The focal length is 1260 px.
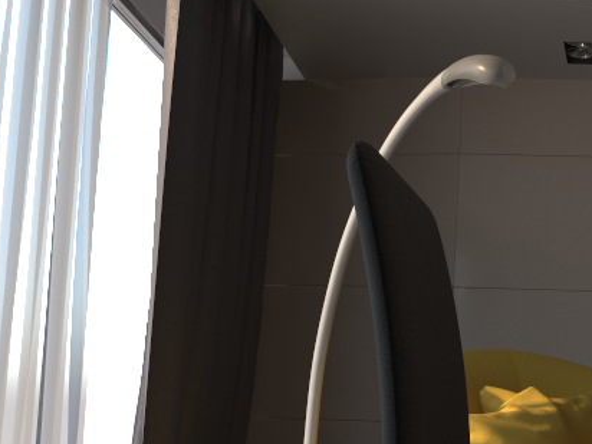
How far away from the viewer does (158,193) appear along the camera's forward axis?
195 inches

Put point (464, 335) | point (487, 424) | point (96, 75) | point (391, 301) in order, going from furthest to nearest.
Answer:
point (464, 335) → point (96, 75) → point (487, 424) → point (391, 301)

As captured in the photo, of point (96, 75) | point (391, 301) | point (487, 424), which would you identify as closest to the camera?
point (391, 301)

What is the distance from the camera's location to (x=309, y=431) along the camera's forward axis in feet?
15.3

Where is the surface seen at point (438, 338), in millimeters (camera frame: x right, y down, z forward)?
(149, 124, 1353)

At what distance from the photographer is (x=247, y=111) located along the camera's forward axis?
6194 mm

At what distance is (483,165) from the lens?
6526 millimetres

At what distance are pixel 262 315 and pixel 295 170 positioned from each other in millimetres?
788

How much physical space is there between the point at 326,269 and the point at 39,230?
226 cm

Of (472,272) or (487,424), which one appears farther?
(472,272)

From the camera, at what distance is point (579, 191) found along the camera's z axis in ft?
20.9

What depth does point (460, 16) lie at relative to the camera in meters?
5.69

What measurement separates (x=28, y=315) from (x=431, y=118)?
2.68m

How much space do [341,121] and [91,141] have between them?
6.19ft

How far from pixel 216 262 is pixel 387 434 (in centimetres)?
459

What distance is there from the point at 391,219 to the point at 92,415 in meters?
4.62

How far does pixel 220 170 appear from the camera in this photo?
5.81 meters

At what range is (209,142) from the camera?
5.63 m

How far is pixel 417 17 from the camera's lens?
577cm

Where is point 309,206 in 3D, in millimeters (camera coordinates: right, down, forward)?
(78, -83, 6866)

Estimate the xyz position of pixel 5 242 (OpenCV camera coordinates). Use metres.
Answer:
(-0.93, 0.07, 4.52)

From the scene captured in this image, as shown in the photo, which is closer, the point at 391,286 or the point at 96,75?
the point at 391,286

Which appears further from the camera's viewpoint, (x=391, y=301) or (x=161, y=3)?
(x=161, y=3)
